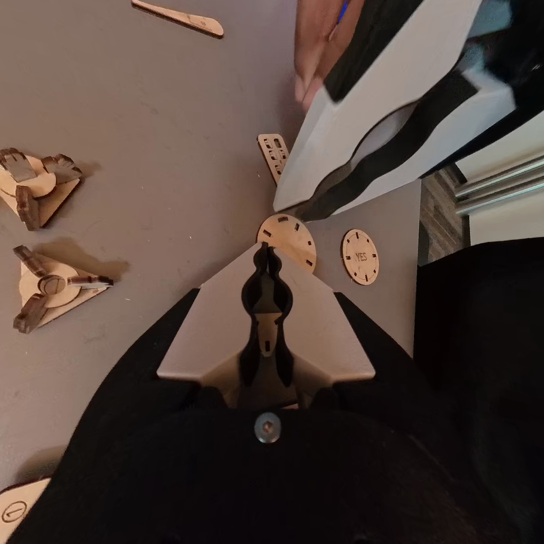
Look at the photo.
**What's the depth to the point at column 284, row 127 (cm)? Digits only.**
18.8

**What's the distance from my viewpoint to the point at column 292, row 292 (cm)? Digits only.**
9.6

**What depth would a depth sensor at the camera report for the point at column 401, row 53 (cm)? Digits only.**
7.0

